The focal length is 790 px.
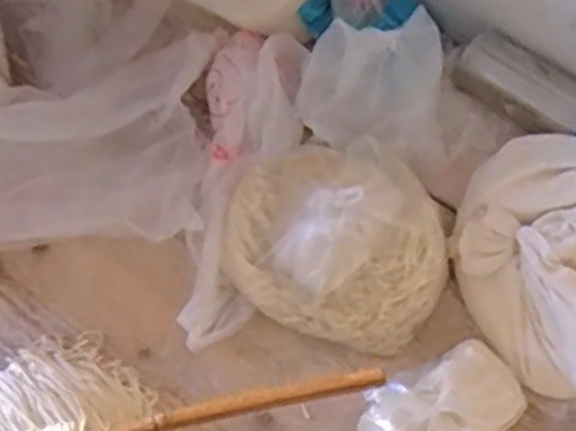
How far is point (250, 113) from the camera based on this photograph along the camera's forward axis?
0.803 meters

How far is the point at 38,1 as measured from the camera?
3.066 feet

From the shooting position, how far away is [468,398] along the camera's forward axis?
0.674 m

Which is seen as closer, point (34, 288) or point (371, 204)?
point (371, 204)

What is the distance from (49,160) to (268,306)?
0.273m

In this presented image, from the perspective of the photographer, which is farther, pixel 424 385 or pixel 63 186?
pixel 63 186

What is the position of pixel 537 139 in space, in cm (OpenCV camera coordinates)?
(24.2, -7.3, 78.0)

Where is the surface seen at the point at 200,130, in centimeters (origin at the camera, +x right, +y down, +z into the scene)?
(-9.2, -8.8, 84.7)

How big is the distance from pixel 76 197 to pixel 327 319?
28.8 cm

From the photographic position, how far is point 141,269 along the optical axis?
78.5 centimetres

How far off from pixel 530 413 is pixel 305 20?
44.9 cm

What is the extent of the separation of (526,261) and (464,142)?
0.566 ft

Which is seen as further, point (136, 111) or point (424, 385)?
point (136, 111)

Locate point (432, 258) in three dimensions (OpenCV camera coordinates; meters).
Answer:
(0.133, 0.040, 0.735)

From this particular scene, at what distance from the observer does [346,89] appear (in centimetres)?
77.4

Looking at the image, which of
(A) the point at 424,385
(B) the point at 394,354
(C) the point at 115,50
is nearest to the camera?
(A) the point at 424,385

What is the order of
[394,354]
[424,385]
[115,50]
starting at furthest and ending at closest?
[115,50] → [394,354] → [424,385]

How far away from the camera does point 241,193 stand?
2.541 ft

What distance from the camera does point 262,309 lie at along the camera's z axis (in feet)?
2.430

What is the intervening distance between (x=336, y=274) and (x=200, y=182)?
180mm

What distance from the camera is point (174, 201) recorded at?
2.603 ft

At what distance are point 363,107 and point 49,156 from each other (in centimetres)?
31.9

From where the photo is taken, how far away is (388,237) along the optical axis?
717 mm
